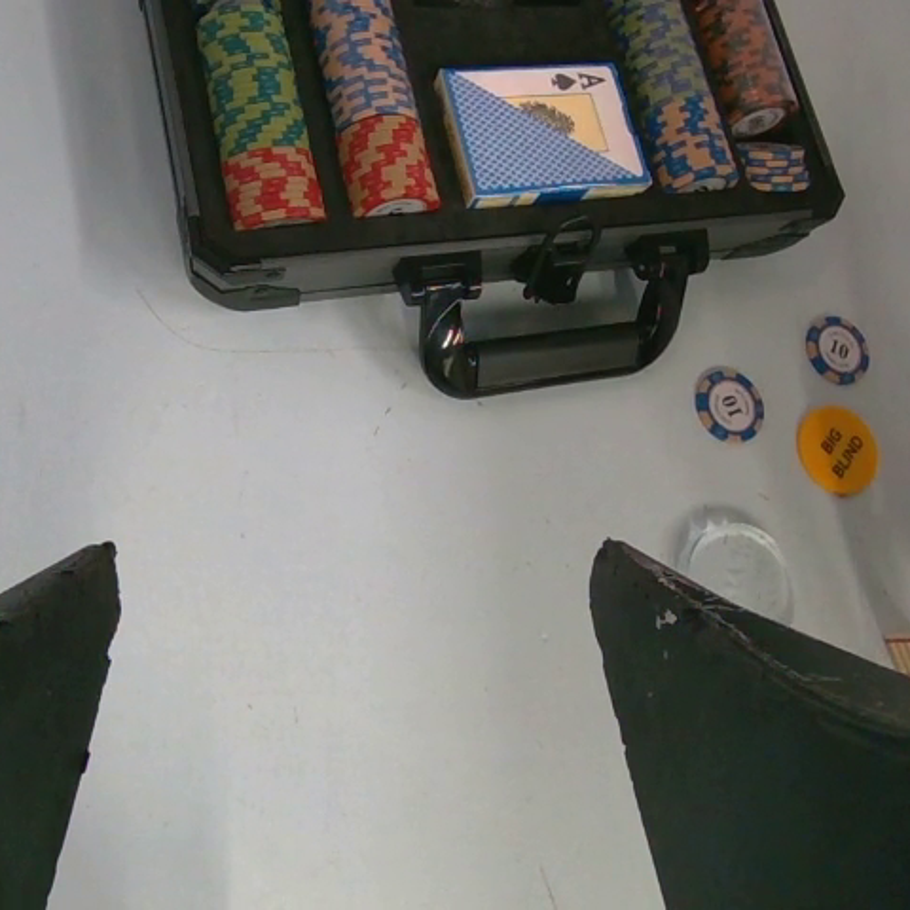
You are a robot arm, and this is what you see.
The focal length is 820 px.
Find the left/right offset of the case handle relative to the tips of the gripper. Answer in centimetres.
right: 6.0 cm
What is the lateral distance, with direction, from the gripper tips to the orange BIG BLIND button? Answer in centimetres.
right: 26.1 cm
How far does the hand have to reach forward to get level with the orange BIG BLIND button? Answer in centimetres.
roughly 20.6 cm
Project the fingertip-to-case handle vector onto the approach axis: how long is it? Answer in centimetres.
roughly 19.4 cm
